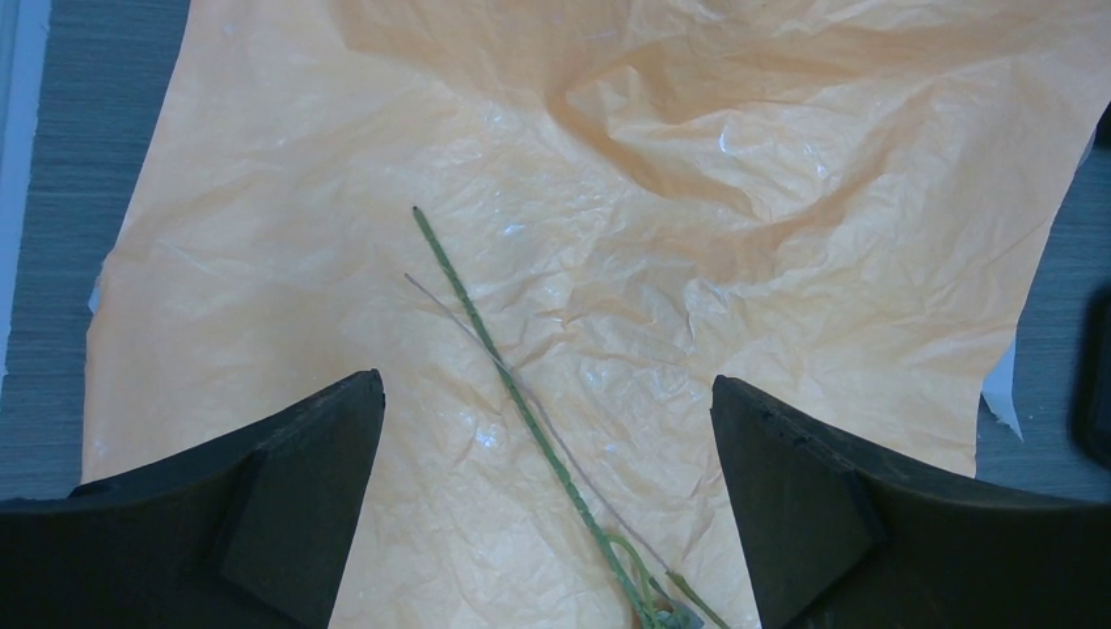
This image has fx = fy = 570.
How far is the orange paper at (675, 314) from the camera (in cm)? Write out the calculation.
Real size ≈ 55.1 cm
Edges: (97, 314), (1017, 314)
Apparent size = 1017 − 97 = 920 px
Distance from the camera = focal length × real size / apparent size = 570 × 55.1 / 920 = 34.1 cm
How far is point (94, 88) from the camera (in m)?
0.337
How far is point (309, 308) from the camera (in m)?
0.334
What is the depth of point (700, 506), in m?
0.349
